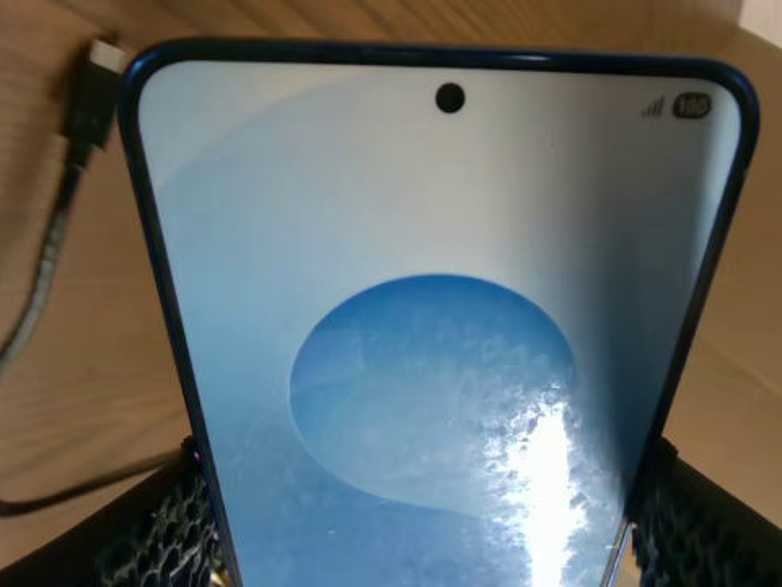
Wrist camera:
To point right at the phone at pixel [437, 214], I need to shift 0.2 cm to the right and 5.1 cm up.
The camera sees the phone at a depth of 6.8 cm.
